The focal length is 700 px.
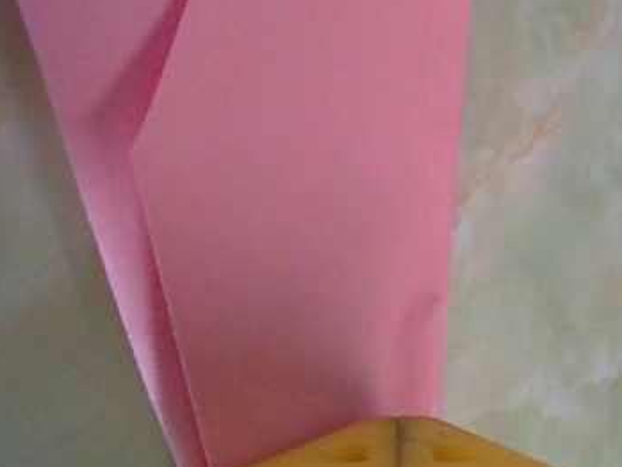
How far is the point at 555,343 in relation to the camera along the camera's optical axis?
12.0 cm

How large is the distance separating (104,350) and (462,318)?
2.11 inches

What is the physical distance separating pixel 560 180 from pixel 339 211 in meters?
0.051

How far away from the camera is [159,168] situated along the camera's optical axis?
0.071 metres

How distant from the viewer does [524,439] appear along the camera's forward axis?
0.118m

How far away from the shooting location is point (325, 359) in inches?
3.39

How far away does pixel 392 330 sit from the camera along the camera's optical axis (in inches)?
3.65

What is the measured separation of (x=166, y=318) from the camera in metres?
0.075

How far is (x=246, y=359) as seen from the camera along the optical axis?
80 mm

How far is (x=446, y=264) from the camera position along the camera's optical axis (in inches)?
3.93

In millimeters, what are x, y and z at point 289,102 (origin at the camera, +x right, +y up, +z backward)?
(-2, 15, -78)

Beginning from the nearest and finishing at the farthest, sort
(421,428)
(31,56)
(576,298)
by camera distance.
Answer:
(31,56), (421,428), (576,298)

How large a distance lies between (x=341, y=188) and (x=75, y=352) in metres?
0.034

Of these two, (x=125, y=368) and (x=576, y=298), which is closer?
(x=125, y=368)

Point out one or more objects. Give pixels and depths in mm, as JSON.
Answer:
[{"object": "folded pink paper", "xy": [302, 120], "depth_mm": 80}]

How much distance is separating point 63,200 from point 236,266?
0.019 metres

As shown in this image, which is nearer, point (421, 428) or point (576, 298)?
point (421, 428)

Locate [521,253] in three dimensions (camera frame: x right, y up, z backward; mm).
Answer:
(34, -3, -112)
